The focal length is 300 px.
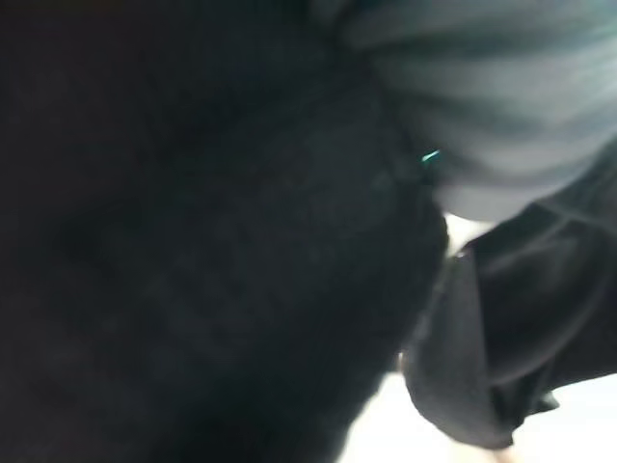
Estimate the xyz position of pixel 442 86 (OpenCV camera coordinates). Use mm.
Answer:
(32, -41, 77)

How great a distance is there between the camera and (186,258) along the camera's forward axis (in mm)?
74

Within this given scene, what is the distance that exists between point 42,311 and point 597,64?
12.9 cm

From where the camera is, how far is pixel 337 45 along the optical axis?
0.274 ft

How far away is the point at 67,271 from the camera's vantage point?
6.5cm

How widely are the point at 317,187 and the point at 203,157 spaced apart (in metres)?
0.031

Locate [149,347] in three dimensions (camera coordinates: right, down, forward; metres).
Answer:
(-0.037, 0.022, 0.069)

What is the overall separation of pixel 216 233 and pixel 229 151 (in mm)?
22

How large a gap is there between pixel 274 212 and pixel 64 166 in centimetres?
4.8

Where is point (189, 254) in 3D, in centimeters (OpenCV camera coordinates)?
(-3.1, 0.1, 7.5)

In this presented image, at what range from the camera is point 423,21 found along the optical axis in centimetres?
6.7

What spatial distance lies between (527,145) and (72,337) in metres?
0.118

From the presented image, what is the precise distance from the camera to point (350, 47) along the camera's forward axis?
3.25 inches

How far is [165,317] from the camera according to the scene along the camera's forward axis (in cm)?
7.1

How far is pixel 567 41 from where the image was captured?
6.4 cm

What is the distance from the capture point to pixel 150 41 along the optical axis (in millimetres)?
73

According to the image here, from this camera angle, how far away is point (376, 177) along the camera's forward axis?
8.6cm

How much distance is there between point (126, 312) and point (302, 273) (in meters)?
0.042
